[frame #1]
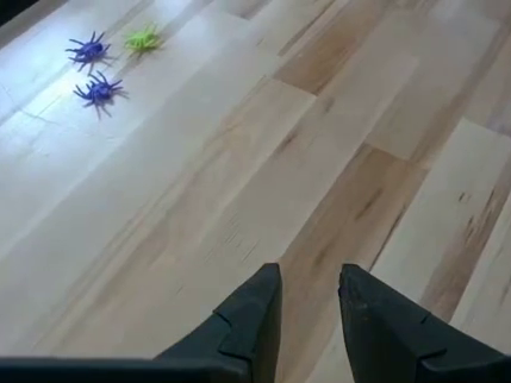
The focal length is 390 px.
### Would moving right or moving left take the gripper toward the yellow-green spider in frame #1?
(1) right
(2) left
(2) left

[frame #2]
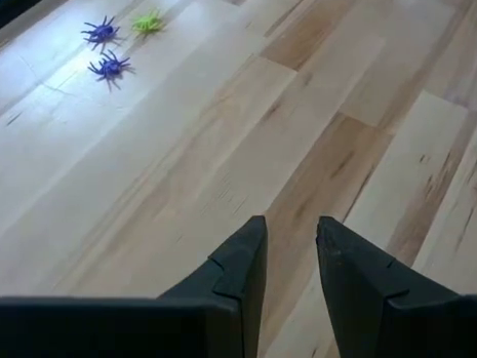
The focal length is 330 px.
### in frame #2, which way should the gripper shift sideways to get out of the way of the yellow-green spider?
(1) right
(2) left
(1) right

